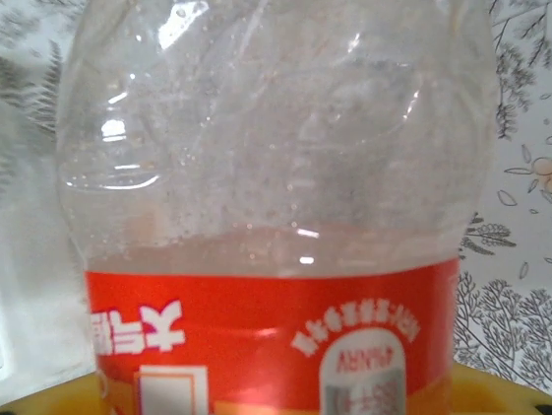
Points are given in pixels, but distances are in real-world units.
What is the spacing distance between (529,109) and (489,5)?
0.059 meters

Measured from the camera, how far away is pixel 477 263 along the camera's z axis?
6.54 inches

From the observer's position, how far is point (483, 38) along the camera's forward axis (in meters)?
0.191

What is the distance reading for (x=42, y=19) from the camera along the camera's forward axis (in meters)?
0.217

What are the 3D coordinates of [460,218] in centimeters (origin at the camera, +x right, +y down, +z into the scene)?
(8.1, 0.5, 17.0)

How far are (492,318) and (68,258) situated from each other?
7.60 inches

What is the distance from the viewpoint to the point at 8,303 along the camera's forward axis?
0.178 metres

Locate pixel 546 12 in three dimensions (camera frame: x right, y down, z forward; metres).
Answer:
(0.132, -0.095, 0.192)

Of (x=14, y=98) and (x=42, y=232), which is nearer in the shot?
(x=42, y=232)

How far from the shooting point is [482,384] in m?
0.068

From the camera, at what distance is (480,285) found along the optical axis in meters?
0.164

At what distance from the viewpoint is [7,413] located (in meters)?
0.060

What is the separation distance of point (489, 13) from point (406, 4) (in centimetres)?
4.0

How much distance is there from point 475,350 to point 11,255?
218 mm

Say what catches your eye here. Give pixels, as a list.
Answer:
- bottle (274,179)

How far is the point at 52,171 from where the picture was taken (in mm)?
193

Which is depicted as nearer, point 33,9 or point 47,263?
point 47,263
